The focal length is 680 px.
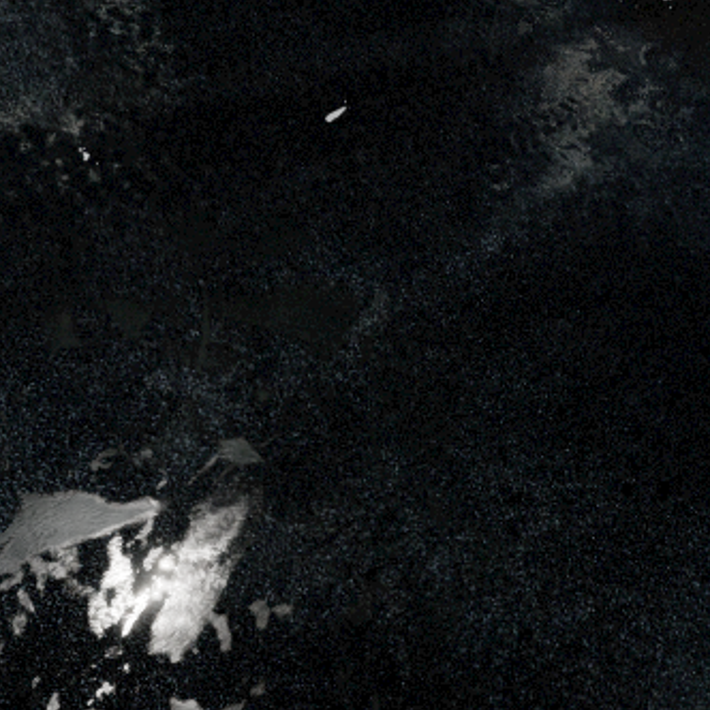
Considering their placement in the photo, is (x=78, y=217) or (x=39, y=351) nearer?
(x=39, y=351)

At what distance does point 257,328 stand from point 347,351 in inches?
15.8

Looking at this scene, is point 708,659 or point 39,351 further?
point 708,659

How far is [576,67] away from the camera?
13.1ft

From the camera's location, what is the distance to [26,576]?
2.47 metres

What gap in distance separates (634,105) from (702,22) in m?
1.23

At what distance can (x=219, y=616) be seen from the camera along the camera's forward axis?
2.61 metres

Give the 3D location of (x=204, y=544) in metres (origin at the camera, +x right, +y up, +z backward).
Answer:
(-0.54, -0.66, -2.65)

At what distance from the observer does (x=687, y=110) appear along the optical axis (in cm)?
418

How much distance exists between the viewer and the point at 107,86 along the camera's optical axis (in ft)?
9.98

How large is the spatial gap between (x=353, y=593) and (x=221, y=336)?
3.67 ft

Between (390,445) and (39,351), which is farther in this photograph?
(390,445)

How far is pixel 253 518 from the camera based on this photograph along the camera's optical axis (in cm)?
273

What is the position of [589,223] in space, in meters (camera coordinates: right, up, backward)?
(1.29, 0.73, -3.65)

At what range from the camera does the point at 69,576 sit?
251 centimetres

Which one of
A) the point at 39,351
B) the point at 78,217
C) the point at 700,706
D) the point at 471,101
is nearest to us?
the point at 39,351

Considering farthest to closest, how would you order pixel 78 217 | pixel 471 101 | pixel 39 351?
pixel 471 101
pixel 78 217
pixel 39 351

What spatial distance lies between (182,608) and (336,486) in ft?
2.25

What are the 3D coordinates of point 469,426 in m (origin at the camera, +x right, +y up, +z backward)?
(0.51, -0.30, -3.09)

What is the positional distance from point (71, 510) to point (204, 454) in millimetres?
478

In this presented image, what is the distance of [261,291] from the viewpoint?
2983mm

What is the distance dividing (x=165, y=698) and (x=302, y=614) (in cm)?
51

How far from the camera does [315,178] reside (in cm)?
322
